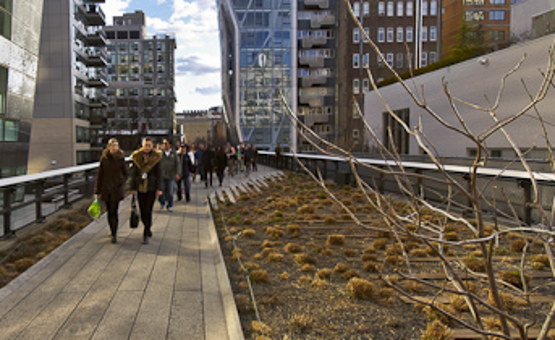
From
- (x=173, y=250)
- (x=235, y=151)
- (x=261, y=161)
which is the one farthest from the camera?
(x=261, y=161)

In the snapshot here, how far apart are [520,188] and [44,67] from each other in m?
38.1

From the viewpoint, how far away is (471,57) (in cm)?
3273

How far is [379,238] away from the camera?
10420 mm

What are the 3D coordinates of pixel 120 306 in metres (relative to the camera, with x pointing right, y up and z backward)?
(-1.62, -1.41, -5.96)

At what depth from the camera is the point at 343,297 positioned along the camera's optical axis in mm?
6633

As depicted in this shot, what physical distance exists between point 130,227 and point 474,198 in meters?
9.58

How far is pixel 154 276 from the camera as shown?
295 inches

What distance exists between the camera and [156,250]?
370 inches

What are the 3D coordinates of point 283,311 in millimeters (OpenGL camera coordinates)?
(54, -1437, -6037)

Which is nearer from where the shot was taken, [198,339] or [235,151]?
[198,339]

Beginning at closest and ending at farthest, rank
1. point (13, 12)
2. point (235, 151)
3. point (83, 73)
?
point (13, 12)
point (235, 151)
point (83, 73)

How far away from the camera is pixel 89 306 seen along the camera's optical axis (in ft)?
19.5

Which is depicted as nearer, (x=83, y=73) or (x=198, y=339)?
(x=198, y=339)

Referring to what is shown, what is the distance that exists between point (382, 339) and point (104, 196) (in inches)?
239

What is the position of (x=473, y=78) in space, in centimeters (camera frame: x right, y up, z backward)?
(873, 406, -2921)

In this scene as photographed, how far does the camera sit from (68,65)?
42.1m

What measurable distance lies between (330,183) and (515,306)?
1859 cm

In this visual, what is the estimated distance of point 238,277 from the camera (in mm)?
7673

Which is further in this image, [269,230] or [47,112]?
[47,112]

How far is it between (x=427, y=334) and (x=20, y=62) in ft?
63.6

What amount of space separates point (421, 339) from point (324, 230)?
6665 millimetres

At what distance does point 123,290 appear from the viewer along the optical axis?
6664 millimetres
